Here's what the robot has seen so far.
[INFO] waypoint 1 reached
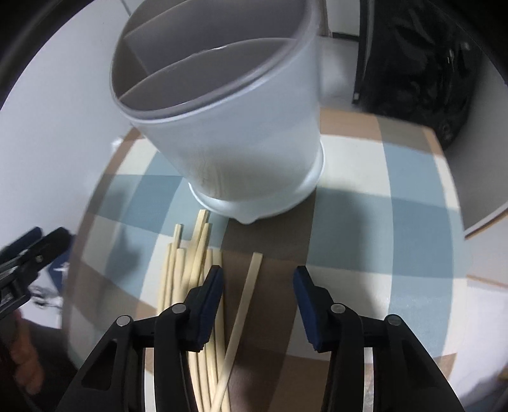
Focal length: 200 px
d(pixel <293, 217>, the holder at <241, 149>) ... 8 centimetres
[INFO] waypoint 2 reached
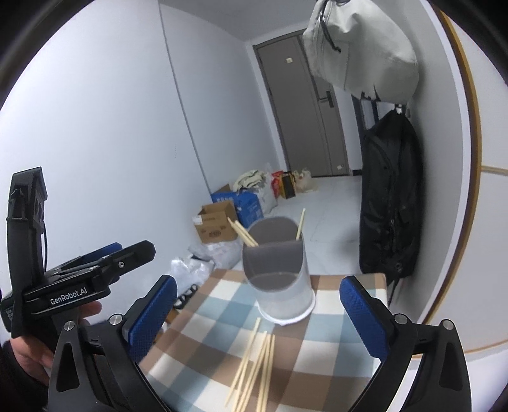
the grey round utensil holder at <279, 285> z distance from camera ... 31 centimetres
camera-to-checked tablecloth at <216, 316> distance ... 39 centimetres
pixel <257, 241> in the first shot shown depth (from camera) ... 14 centimetres
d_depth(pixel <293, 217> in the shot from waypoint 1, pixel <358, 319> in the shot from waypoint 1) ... 7 centimetres
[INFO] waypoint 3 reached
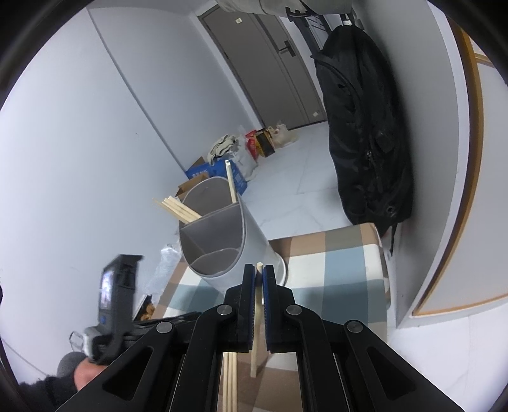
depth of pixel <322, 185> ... 117 centimetres
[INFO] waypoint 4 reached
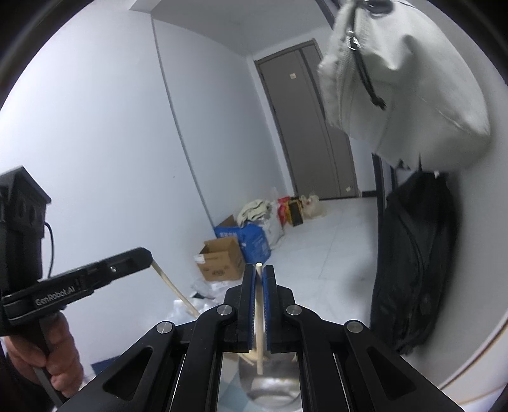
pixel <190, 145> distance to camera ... 129 centimetres
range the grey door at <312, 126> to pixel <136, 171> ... 194 centimetres
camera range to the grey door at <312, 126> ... 208 centimetres
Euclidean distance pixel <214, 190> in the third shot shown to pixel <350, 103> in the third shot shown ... 24 centimetres
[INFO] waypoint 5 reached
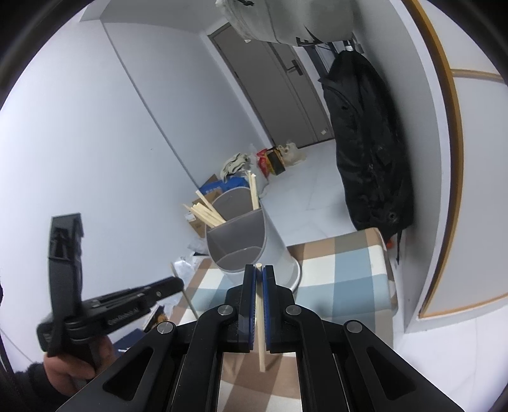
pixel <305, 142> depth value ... 238 centimetres
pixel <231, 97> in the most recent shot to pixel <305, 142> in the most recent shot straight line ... 111 centimetres
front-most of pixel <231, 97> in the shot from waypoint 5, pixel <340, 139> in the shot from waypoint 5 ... Pixel <340, 139> in the shot from waypoint 5
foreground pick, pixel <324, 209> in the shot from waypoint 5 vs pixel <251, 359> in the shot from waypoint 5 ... Pixel <251, 359> in the shot from waypoint 5
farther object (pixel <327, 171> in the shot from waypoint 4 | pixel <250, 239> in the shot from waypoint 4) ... Pixel <327, 171> in the shot from waypoint 4
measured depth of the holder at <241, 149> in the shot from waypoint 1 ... 8 centimetres
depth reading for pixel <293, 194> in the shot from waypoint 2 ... 207 centimetres
